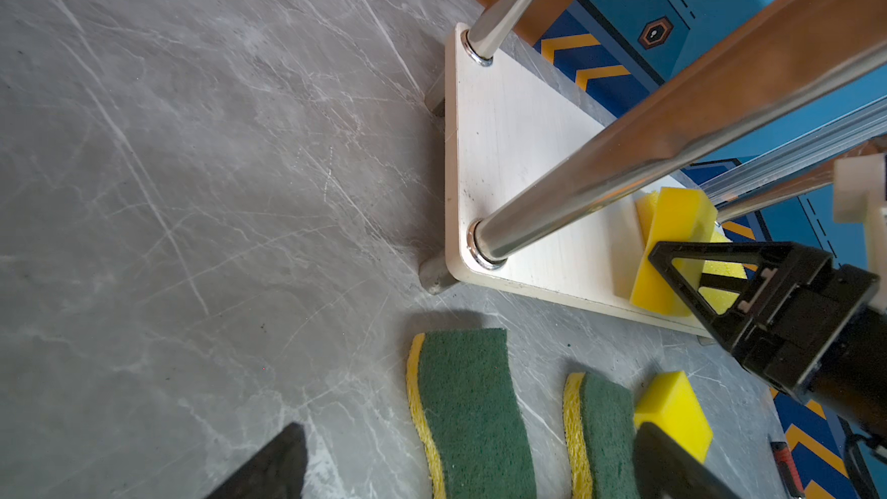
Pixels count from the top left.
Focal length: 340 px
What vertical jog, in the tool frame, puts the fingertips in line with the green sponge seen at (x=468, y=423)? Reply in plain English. Go 8.8cm down.
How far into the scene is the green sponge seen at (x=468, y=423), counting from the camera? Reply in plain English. Estimated at 20.1cm.
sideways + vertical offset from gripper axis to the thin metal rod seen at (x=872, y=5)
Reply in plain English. Move the gripper 10.1cm right and 10.1cm up.
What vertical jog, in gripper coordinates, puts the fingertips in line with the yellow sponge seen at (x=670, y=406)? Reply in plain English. It's 18.8cm down.
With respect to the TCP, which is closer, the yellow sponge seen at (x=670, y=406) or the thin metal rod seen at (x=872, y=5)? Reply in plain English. The thin metal rod is nearer.
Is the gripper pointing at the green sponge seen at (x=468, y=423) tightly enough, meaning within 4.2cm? no
